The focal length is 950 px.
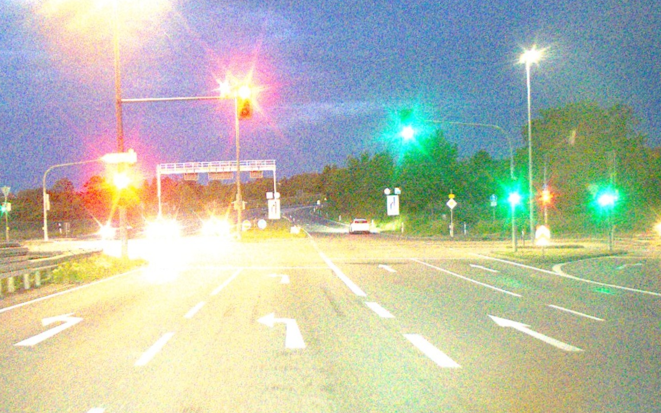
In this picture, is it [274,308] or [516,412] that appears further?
[274,308]

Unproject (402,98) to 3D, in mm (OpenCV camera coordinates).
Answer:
(3383, -4901, 45607)

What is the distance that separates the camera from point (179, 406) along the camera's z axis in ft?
26.9

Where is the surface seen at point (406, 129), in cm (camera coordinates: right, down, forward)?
(362, -349, 4566)

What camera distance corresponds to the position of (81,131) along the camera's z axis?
37.3 metres

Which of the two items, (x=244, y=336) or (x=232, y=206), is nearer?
(x=244, y=336)

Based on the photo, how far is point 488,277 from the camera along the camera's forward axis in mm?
29347

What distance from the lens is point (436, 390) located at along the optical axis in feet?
30.3

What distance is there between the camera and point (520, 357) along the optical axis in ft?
38.5

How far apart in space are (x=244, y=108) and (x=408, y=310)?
2121 centimetres

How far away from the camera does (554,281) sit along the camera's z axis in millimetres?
27779

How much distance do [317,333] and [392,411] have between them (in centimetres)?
609

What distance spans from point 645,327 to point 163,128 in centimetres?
2586

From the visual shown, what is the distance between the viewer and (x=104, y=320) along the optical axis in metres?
15.8

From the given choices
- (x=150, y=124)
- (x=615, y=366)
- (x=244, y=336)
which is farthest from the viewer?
(x=150, y=124)

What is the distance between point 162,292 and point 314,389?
14.5 meters

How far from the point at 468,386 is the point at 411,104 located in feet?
120

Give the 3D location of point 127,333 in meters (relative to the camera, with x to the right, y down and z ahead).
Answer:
(-2.99, 1.78, 13.88)

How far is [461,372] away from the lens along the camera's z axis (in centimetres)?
1039

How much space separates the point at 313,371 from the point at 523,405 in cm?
262

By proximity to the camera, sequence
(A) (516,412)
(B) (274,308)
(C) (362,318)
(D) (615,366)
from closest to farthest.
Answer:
(A) (516,412), (D) (615,366), (C) (362,318), (B) (274,308)

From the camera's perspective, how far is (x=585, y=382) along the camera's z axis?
994 cm

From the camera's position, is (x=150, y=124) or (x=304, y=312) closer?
(x=304, y=312)
